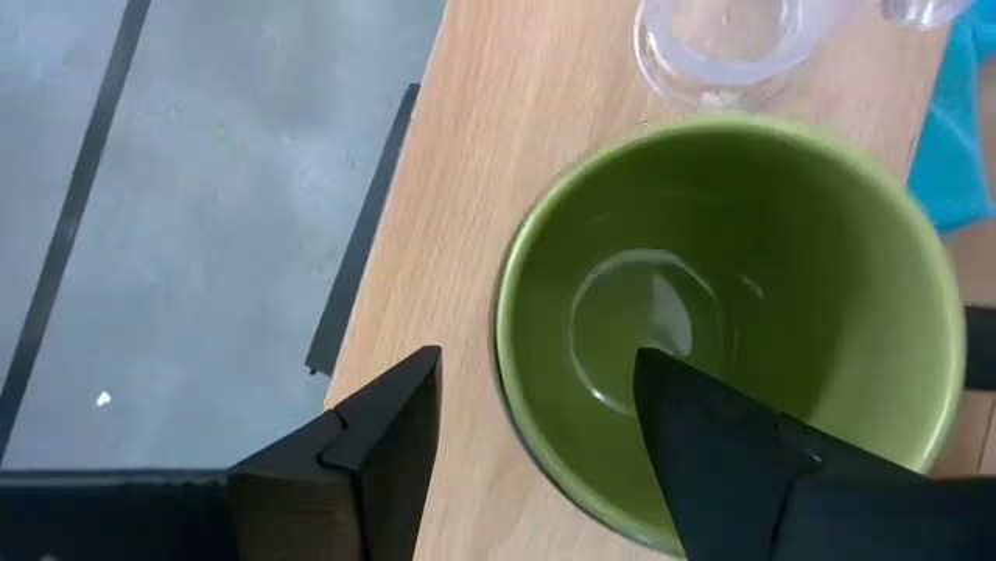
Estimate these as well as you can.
### I want to touch the blue cloth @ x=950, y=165. How should I move, in my own frame? No need to be exact. Don't use digits.
right: twenty-five centimetres; up: two centimetres; forward: twenty centimetres

